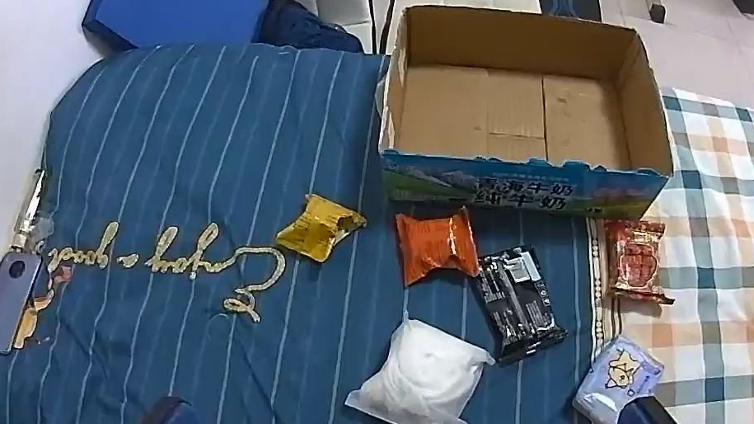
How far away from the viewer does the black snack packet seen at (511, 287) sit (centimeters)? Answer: Maybe 56.8 centimeters.
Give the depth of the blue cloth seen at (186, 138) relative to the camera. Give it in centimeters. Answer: Depth: 65.9 centimeters.
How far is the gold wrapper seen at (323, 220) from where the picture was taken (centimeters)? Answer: 59.0 centimeters.
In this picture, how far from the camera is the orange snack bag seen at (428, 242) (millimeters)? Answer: The depth is 578 millimeters.
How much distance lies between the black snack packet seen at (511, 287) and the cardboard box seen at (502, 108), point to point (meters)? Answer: That's roughly 0.265 meters.
